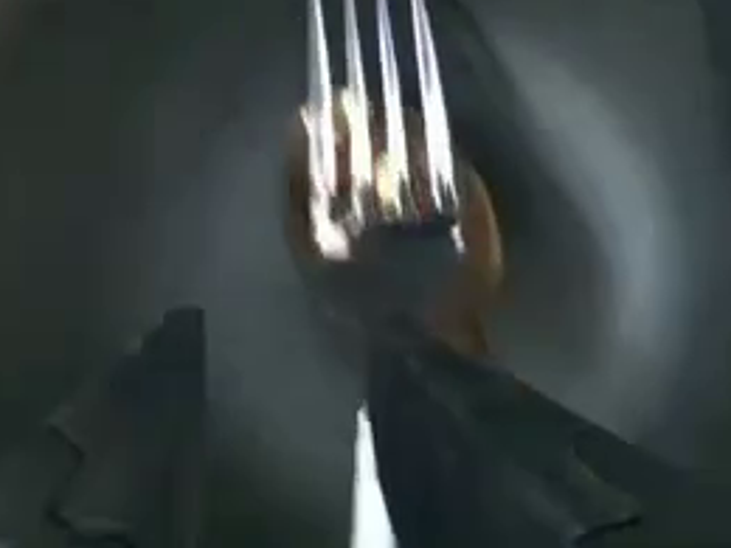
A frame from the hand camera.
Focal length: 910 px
Calculate the distance from the spot at (130, 111) to the spot at (591, 54). Answer in cm. Around 8.1 cm.
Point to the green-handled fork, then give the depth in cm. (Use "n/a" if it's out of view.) n/a
If you stretched a string from the fork at pixel (383, 141) straight to the spot at (186, 116), how long would it be, in cm? (Use "n/a" if it's out of view.) Around 3.8 cm.
Give the depth of the spot at (648, 510) relative to the camera. Answer in cm. Around 6.6 cm.
